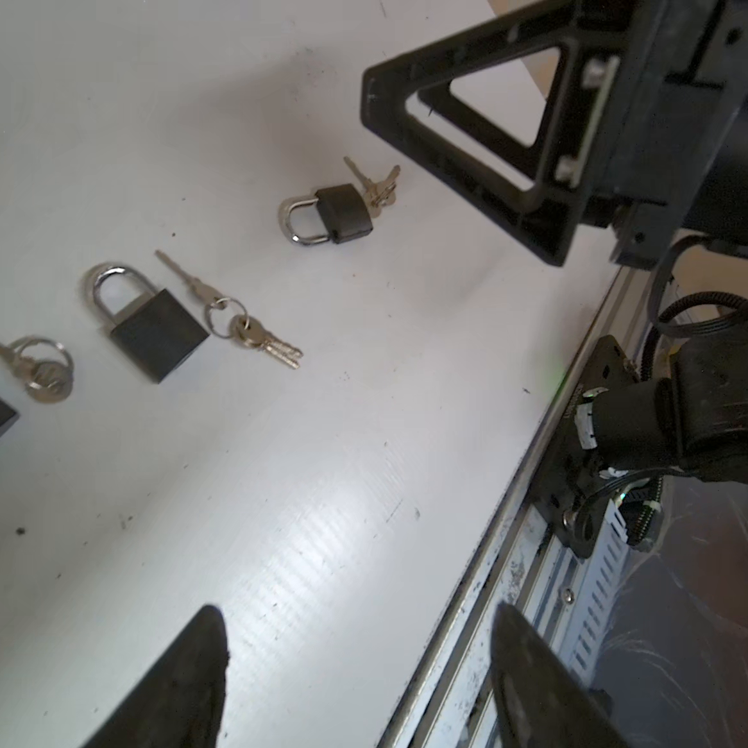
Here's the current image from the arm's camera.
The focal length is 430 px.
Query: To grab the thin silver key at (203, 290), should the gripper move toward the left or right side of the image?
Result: Left.
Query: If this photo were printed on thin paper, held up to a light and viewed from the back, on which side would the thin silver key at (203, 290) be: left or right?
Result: Right.
